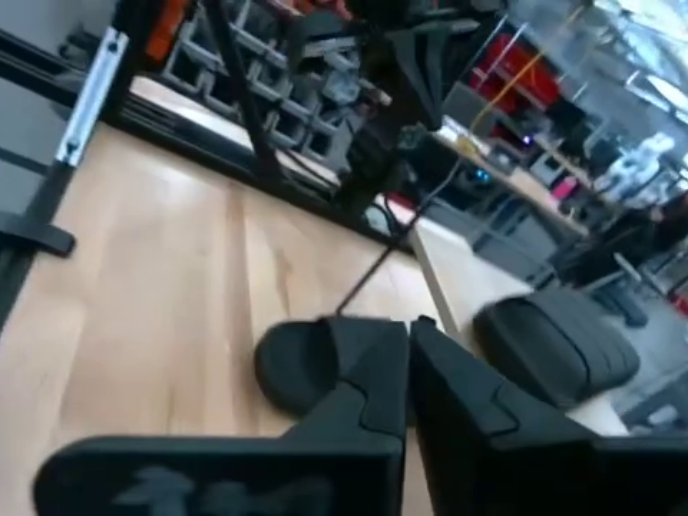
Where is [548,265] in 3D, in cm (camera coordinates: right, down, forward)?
(161.4, 6.2, 357.5)

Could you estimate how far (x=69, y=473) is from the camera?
1.38 inches

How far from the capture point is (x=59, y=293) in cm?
35.0

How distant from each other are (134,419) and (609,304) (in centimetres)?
375.4

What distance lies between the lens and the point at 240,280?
1.587ft

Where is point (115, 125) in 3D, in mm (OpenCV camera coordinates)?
(-264, -153, 542)

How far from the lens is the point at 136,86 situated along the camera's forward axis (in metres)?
0.601

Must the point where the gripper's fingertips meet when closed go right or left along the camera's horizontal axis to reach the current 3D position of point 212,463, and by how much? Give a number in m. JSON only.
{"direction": "left", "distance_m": 0.025}

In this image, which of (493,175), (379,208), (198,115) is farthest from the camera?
(493,175)

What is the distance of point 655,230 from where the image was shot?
3293 millimetres

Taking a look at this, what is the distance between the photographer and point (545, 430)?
0.185ft

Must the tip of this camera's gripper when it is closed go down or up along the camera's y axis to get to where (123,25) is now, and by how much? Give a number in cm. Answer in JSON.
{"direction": "up", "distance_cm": 25.9}

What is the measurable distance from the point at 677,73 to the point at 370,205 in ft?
15.855

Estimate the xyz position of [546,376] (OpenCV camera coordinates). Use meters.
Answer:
(0.132, 0.077, 0.293)

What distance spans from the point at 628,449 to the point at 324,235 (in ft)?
2.055

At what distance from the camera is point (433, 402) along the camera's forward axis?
0.257 ft

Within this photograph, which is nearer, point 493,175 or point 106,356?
point 106,356

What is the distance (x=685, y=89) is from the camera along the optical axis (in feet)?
13.294

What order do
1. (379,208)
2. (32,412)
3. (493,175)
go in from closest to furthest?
(32,412) → (379,208) → (493,175)

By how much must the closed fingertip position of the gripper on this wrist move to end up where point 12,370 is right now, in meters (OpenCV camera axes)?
(-0.220, 0.051, 0.183)

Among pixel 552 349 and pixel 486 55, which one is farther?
pixel 486 55

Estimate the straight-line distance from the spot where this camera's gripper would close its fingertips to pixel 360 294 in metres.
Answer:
0.496

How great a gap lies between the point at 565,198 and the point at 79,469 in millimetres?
3865

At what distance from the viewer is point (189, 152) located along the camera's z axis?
0.583 metres

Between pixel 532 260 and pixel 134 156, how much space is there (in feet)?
11.570

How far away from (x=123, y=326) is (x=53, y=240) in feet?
0.296
